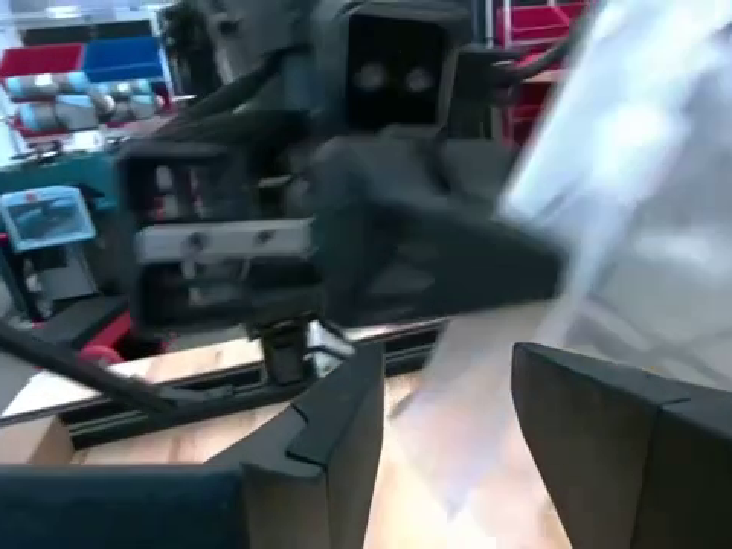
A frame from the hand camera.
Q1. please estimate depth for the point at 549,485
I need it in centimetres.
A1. 8.4

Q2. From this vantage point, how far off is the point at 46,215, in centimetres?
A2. 226.4

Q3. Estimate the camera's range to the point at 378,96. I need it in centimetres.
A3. 18.5

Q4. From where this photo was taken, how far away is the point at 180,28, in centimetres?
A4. 39.5

